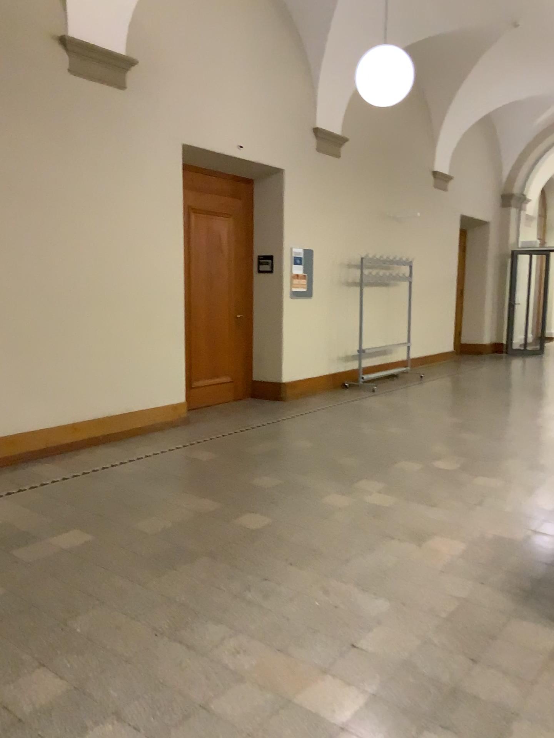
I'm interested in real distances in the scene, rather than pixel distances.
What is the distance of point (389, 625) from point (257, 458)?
2.41 metres

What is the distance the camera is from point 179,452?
4879 millimetres

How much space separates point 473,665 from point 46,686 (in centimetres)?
147

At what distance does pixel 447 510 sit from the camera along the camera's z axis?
144 inches

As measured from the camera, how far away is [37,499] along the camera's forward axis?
3.81 m

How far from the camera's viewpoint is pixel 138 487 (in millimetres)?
4035

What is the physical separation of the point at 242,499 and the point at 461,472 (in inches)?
63.5

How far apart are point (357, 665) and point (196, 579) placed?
2.96 ft

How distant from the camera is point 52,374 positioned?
4.89 metres

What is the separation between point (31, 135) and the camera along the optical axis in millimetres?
4629

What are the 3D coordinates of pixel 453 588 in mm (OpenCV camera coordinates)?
(789, 1013, 2727)

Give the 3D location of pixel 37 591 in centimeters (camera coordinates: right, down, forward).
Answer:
(-104, 100, 267)

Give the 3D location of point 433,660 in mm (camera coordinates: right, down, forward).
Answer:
(564, 1077, 2201)

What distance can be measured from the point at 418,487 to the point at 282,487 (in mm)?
899

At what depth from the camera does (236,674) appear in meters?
2.11

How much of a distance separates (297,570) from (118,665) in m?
0.98

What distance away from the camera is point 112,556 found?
3006 millimetres

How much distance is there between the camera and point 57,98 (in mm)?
4762
